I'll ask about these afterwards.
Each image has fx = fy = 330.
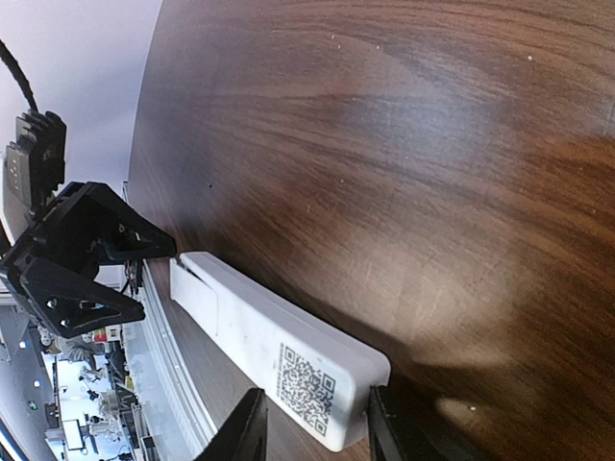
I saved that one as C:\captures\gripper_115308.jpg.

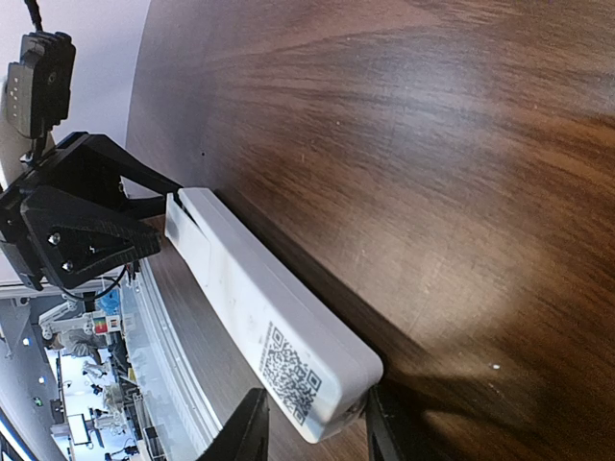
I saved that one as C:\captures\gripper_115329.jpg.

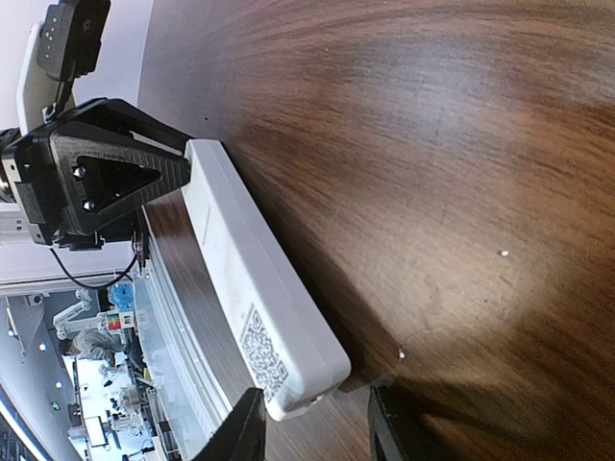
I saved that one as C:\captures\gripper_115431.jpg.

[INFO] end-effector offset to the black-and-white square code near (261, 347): Left: 2 centimetres, up: 1 centimetre and forward: 2 centimetres.
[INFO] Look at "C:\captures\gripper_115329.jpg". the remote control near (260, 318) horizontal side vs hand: Left.
